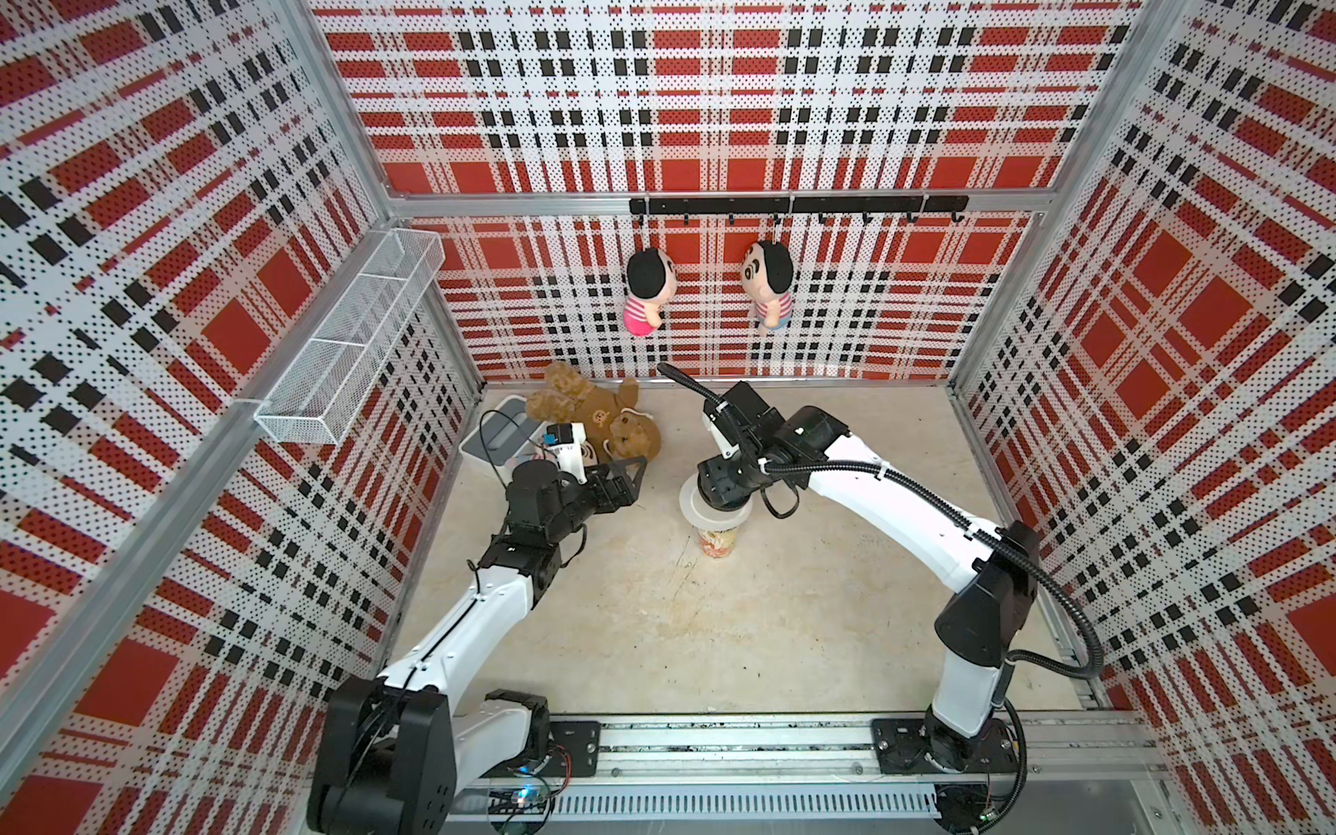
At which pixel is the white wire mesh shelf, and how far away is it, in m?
(398, 268), 0.900 m
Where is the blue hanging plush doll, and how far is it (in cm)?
(767, 266), 93.4 cm
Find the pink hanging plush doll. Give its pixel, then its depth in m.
(653, 279), 0.939 m
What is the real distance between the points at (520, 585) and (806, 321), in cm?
86.3
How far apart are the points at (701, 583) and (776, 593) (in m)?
0.135
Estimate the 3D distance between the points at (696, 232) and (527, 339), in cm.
47.8
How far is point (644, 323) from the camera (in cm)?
101.5
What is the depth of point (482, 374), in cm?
126.5
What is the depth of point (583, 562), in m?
0.946
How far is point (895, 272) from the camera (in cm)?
106.2
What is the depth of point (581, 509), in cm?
71.8
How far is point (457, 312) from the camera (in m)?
1.117
